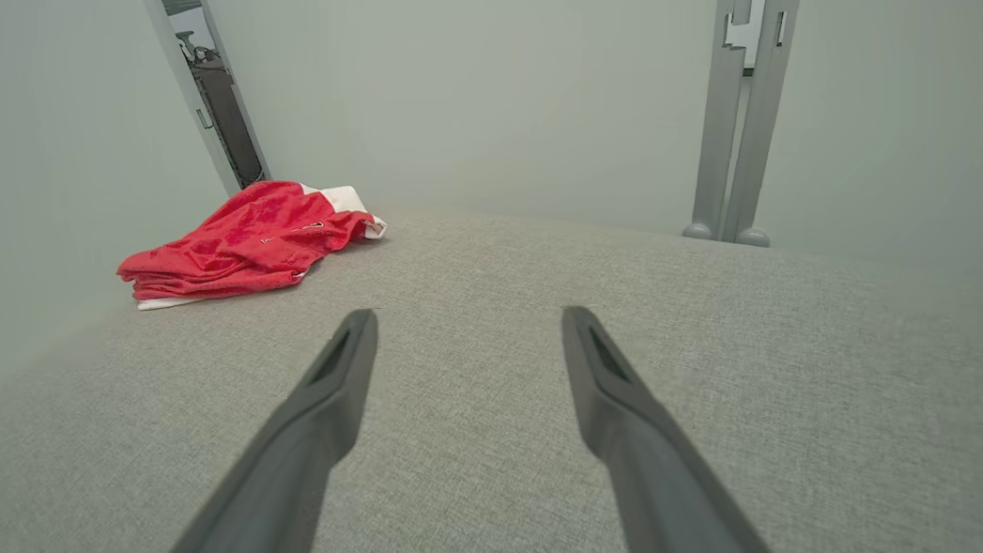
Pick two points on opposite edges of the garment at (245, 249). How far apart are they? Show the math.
Actual span ≈ 24.6 cm
Endpoints: (140, 308), (354, 189)
Span in the image = √((354 − 140)² + (308 − 189)²) = 245 px
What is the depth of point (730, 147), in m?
0.587
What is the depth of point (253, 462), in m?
0.069
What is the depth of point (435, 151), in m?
0.843
